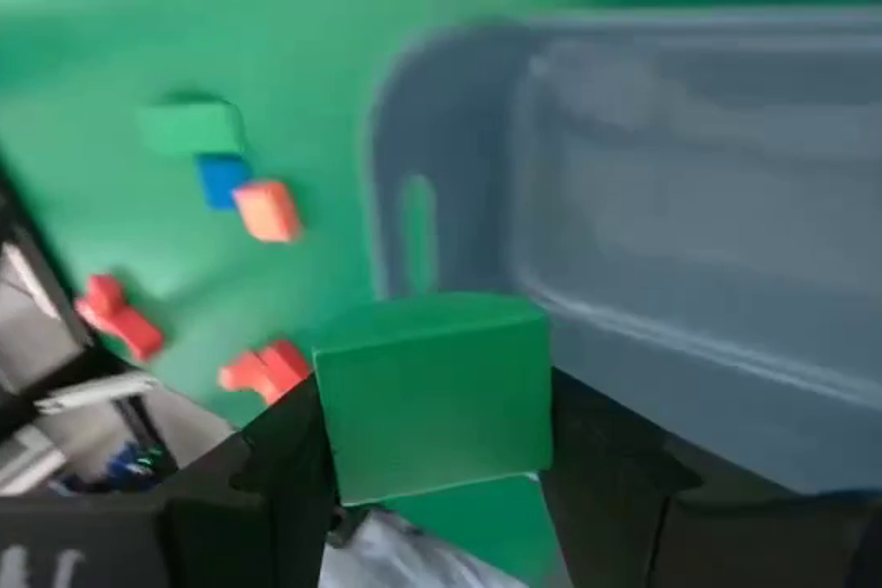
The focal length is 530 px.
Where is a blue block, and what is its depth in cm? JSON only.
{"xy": [226, 173], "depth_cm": 31.0}
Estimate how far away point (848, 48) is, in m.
0.133
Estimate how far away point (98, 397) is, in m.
0.650
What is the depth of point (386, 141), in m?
0.149
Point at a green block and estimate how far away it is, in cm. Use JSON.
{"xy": [432, 361], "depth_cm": 8.3}
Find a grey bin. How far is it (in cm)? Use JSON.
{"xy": [650, 154], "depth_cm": 17.5}
